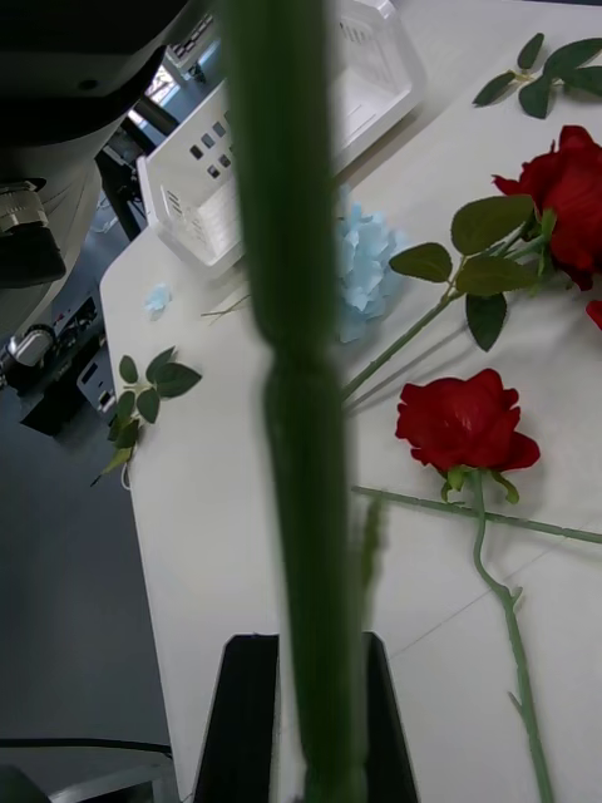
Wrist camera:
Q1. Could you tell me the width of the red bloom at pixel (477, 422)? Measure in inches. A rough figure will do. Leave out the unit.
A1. 3

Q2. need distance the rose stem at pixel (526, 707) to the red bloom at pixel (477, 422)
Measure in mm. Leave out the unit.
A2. 162

